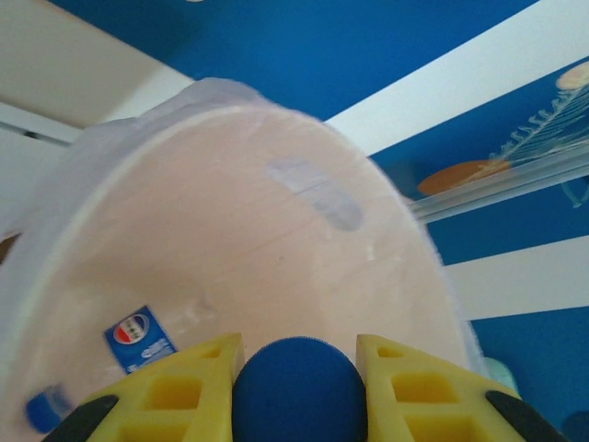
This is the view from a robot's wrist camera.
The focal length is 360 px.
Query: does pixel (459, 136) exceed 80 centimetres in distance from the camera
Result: No
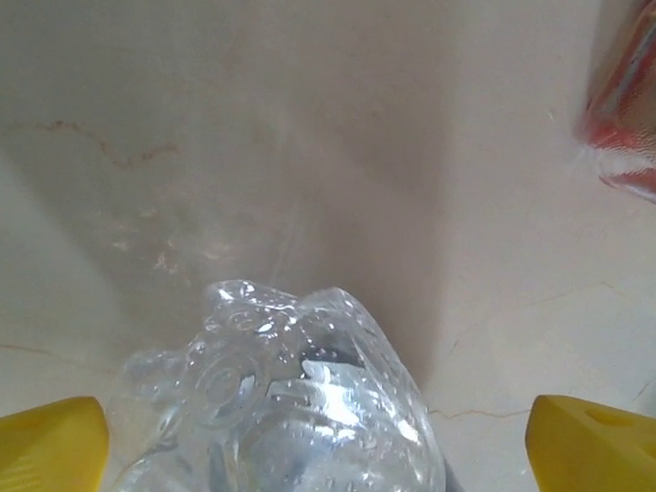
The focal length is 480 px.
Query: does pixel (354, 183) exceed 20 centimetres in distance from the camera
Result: No
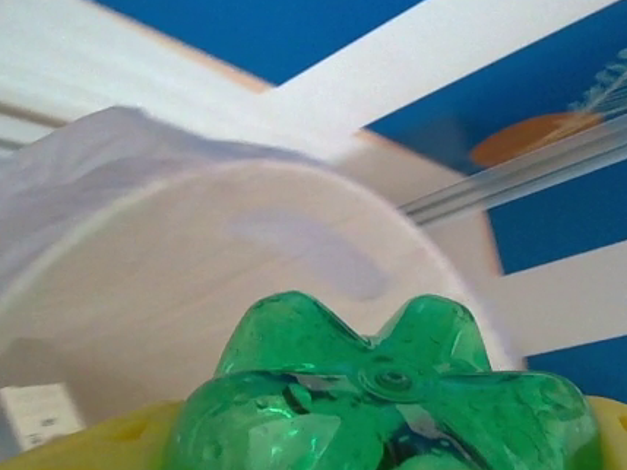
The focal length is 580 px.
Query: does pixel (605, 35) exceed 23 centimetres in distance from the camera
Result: Yes
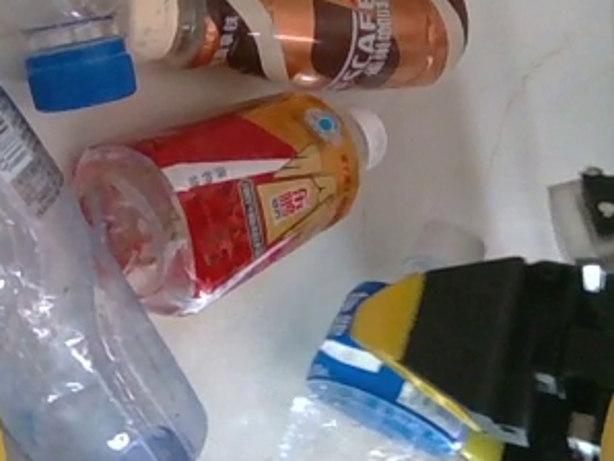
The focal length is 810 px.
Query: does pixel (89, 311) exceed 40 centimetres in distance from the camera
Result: No
